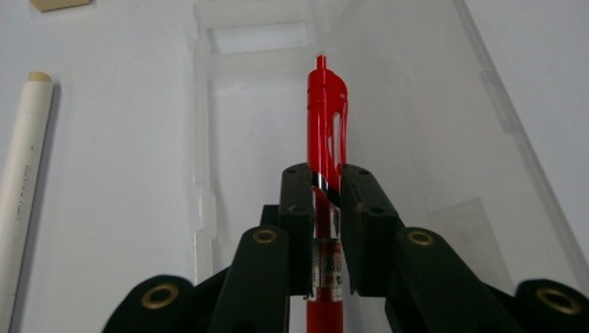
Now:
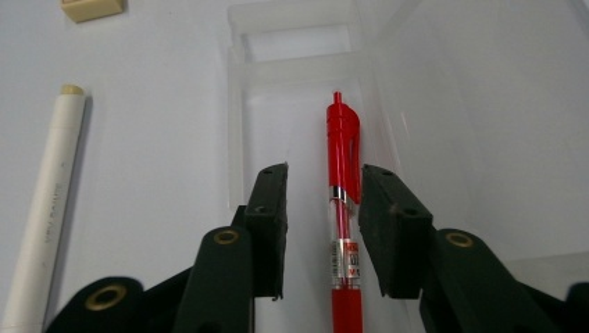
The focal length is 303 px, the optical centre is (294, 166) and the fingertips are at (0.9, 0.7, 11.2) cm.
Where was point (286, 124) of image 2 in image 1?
[249, 112]
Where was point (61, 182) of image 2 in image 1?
[31, 164]
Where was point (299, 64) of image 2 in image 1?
[261, 57]
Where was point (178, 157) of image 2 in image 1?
[147, 142]
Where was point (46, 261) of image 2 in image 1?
[17, 238]
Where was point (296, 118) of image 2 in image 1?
[258, 107]
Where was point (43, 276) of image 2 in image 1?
[15, 251]
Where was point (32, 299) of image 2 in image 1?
[5, 271]
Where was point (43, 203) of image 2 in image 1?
[12, 184]
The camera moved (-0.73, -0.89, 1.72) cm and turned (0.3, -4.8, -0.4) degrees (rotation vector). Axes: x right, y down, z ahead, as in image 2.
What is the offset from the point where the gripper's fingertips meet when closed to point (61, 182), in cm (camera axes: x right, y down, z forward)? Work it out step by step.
Same point in image 1: (31, 164)
Lens distortion: small
With the camera's turn undone = (31, 164) rotated by (-0.3, 4.8, 0.4) degrees = (73, 164)
Shift in y = 164 - 182 = -18 px
Pixels from centre = 164 - 166 = -2 px
Depth = (focal length · move down - pixels from centre · move ahead) / shift = (303 · (-0.89) - (-2) · 1.72) / (-18) = (-269.67 - (-3.44)) / (-18) = -266.23 / (-18) = 14.8 cm
Right of the camera = (x - centre x) · depth / focal length = (61 - 294) · 14.8 / 303 = -11.4 cm
Down from the camera = (y - centre y) · depth / focal length = (182 - 166) · 14.8 / 303 = 0.8 cm
From the fingertips = (right, down, depth) - fingertips = (-11.4, 0.8, 14.8) - (0.9, 0.7, 11.2) = (-12.3, 0.1, 3.6) cm
Between the fingers? no
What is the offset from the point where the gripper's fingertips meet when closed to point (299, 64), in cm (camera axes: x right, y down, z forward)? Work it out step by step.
Same point in image 1: (261, 57)
Lens distortion: small
With the camera's turn undone = (261, 57) rotated by (-0.3, 4.8, 0.4) degrees = (287, 59)
Shift in x = 287 - 299 = -12 px
Pixels from centre = 287 - 294 = -7 px
Depth = (focal length · move right - pixels from centre · move ahead) / shift = (303 · (-0.73) - (-7) · 1.72) / (-12) = (-221.19 - (-12.04)) / (-12) = -209.15 / (-12) = 17.4 cm
Right of the camera = (x - centre x) · depth / focal length = (299 - 294) · 17.4 / 303 = 0.3 cm
Down from the camera = (y - centre y) · depth / focal length = (64 - 166) · 17.4 / 303 = -5.9 cm
From the fingertips = (right, down, depth) - fingertips = (0.3, -5.9, 17.4) - (0.9, 0.7, 11.2) = (-0.6, -6.6, 6.2) cm
Between the fingers? no
